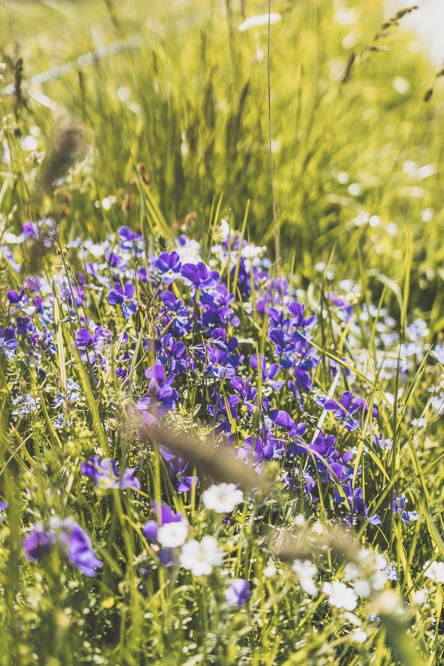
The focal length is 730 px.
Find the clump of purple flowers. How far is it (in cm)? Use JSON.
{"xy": [65, 542], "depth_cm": 33.4}
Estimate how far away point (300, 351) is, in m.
0.506
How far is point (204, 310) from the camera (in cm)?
49.2
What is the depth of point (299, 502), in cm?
43.3
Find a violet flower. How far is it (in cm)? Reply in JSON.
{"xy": [200, 281], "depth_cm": 46.2}
